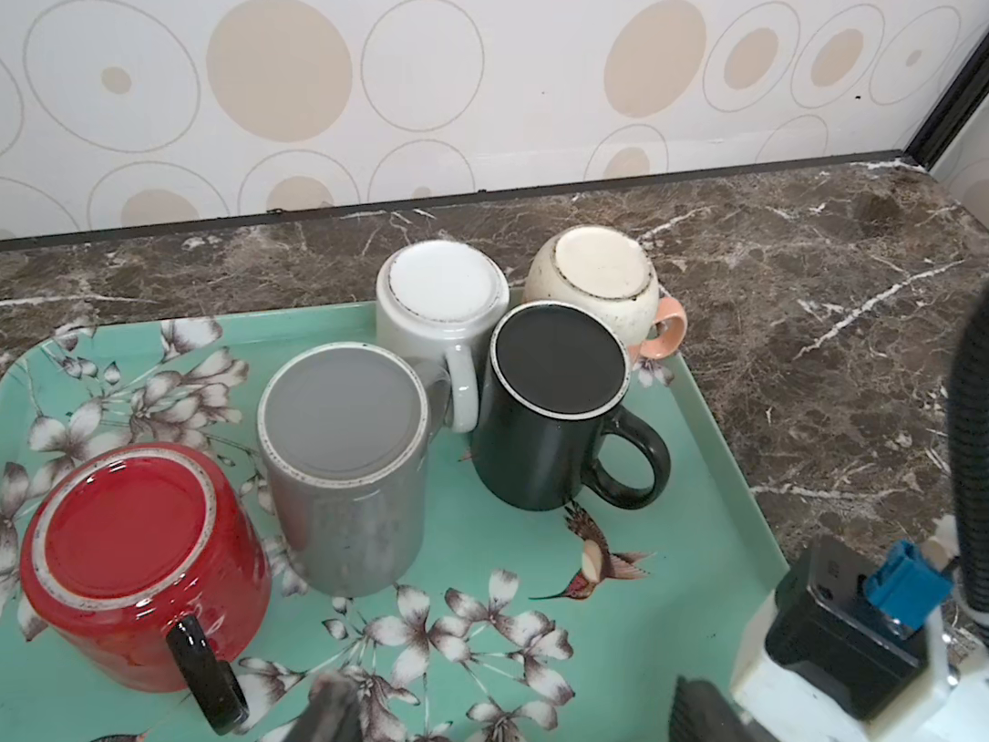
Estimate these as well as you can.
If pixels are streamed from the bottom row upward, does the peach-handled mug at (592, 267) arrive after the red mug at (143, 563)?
yes
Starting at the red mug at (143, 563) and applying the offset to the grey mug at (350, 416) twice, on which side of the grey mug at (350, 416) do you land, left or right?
right
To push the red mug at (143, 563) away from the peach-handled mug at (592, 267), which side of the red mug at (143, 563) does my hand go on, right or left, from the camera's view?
right
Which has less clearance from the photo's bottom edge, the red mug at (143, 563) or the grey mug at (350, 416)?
the red mug
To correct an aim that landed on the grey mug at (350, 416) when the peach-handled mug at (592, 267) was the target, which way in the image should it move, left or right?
right
